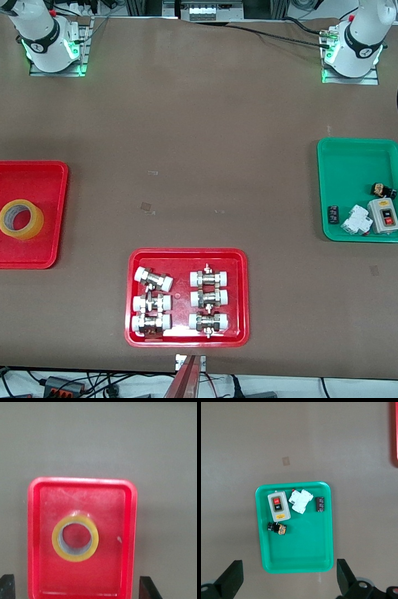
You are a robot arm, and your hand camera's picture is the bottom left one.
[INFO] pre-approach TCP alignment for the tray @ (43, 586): Left: 118 mm; down: 206 mm
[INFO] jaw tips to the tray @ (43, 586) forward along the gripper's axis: 382 mm
